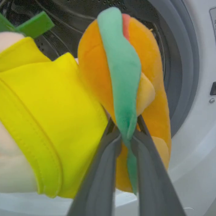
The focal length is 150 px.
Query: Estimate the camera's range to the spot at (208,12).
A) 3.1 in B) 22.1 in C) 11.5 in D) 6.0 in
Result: D
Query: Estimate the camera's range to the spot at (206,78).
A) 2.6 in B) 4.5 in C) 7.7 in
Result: C
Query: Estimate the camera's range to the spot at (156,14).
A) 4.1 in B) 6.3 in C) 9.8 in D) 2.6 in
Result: B
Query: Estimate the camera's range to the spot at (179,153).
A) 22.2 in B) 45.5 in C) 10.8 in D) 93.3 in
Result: C
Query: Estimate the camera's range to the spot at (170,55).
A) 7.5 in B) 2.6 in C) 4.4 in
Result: A
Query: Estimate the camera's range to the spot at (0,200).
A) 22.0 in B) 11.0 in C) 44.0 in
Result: B
